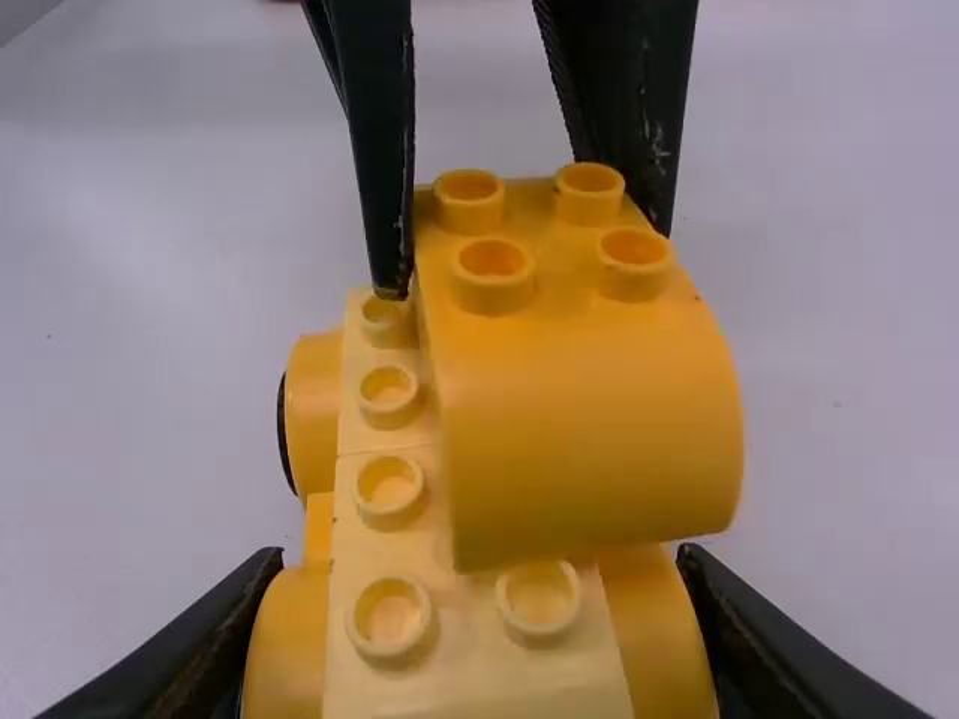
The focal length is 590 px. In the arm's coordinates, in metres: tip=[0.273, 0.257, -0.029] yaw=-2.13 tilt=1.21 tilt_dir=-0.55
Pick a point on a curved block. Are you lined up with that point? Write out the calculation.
Curved block: at (594, 405)
Where the gripper would land, going straight down: (485, 581)
Gap right in the picture ≈ 0.013 m
Gap up in the picture ≈ 0.000 m
Picture right, in the arm's axes = (cos(yaw), sin(yaw)) = (cos(-2.13), sin(-2.13)) = (-0.531, -0.848)
Picture up, in the arm's axes = (-sin(yaw), cos(yaw)) = (0.848, -0.531)
Move = gap right × picture right + gap up × picture up = 0.013 × (-0.531, -0.848) + 0.000 × (0.848, -0.531) = (-0.007, -0.011) m
Target = tip + move = (0.273, 0.257) + (-0.007, -0.011) = (0.266, 0.246) m
Length of the move = √((-0.007)² + (-0.011)²) = 0.013 m
Lined up (within 0.02 m)? 0.013 < 0.02, so yes
